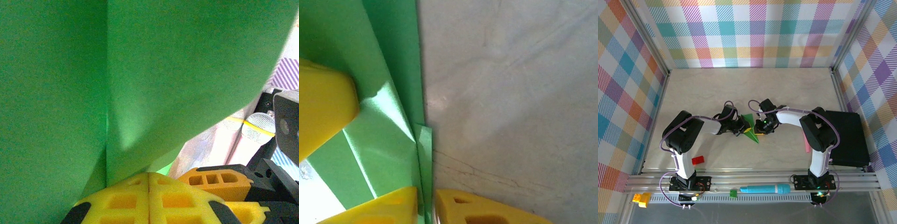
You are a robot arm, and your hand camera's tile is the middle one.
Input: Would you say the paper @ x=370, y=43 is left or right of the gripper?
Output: Left, no doubt.
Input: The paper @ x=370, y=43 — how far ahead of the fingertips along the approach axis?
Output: 0.9 cm along the approach axis.
